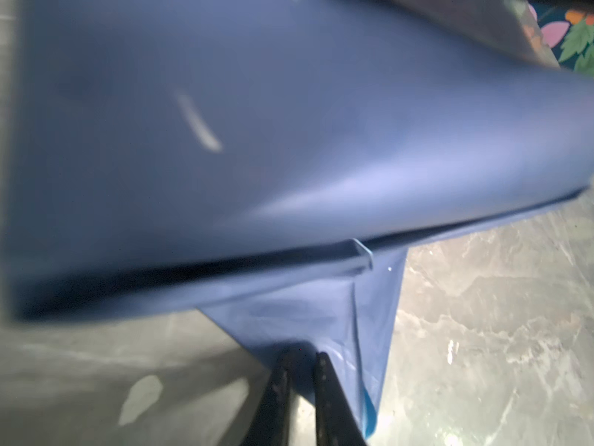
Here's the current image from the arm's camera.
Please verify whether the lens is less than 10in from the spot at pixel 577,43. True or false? False
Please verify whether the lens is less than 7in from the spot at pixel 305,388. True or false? True
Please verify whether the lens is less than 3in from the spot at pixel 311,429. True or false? False
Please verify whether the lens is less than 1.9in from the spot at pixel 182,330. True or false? False
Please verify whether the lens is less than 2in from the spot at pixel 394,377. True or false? False
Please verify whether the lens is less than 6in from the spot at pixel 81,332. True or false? True
